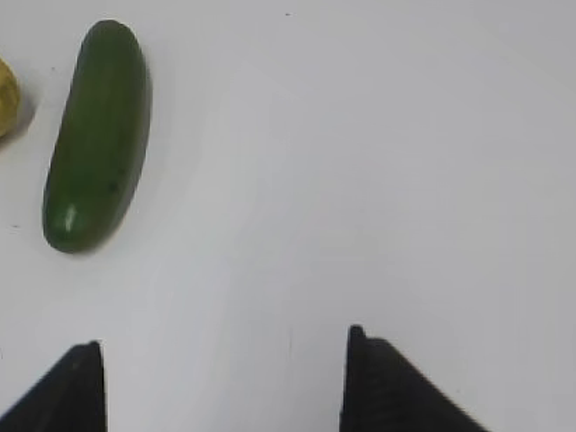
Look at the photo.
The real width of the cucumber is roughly 5.3 cm.
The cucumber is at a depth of 40.2 cm.
